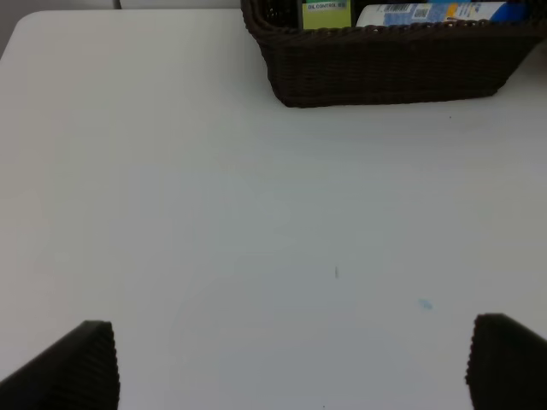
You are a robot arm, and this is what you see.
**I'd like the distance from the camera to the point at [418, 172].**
Somewhere near 52.6 cm.

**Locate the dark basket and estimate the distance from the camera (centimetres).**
[385, 72], 53.5 cm

